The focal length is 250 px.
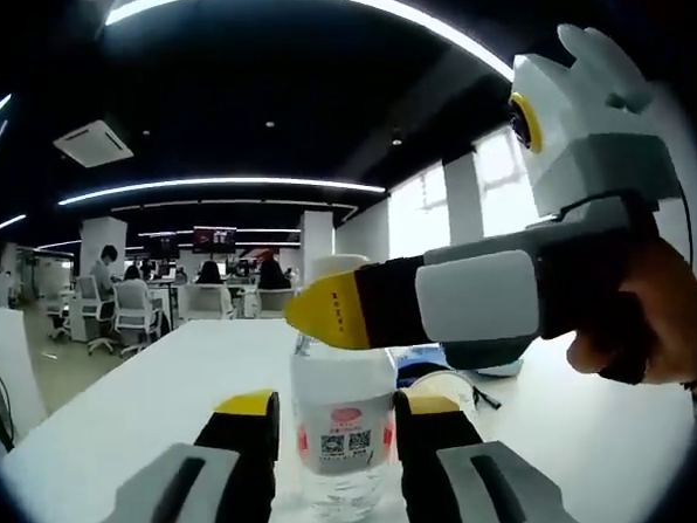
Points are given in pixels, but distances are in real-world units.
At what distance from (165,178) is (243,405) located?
17.197 ft

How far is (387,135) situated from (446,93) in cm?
119.3

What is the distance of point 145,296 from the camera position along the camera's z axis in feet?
7.575

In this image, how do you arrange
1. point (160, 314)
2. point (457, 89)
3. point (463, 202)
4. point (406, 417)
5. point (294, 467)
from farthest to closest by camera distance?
point (463, 202)
point (160, 314)
point (457, 89)
point (294, 467)
point (406, 417)

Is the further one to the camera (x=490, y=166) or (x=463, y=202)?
(x=463, y=202)

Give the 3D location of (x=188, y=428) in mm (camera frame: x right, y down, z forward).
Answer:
(-178, 181, 187)

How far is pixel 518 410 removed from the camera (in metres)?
0.209

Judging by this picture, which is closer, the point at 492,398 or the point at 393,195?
the point at 492,398

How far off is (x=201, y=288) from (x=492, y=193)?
12.057 ft

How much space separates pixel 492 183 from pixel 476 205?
394 mm

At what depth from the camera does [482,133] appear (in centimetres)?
274.8

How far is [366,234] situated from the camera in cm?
594.0

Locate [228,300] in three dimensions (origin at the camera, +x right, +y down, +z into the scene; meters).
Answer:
(-1.331, 0.414, 2.526)

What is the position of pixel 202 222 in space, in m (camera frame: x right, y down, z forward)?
(-3.275, -0.922, 4.919)

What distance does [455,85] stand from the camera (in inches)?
86.09

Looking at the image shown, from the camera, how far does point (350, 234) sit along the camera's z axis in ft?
20.488

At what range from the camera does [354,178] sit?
470.6 cm

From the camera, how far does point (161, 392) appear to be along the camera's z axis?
9.96 inches

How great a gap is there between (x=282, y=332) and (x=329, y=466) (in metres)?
0.681

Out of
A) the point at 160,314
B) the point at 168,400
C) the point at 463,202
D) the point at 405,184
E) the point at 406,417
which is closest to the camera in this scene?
the point at 406,417

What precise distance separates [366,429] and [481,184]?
11.620 ft

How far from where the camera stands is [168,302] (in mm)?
2841
